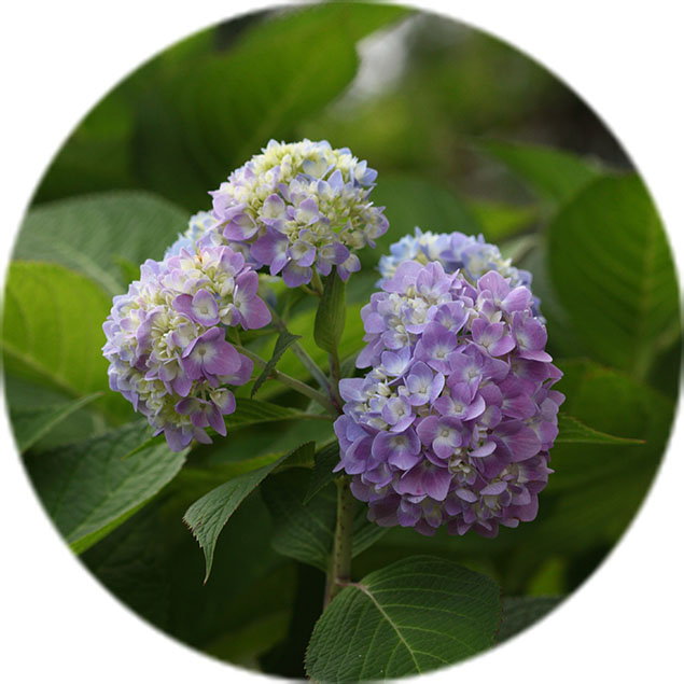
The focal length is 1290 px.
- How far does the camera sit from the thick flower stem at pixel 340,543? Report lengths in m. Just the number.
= 0.57
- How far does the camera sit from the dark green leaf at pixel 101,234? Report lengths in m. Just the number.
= 0.81
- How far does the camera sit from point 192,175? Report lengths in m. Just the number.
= 0.94
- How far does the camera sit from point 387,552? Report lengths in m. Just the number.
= 0.70
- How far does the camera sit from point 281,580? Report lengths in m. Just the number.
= 0.73
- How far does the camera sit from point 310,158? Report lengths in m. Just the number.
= 0.54
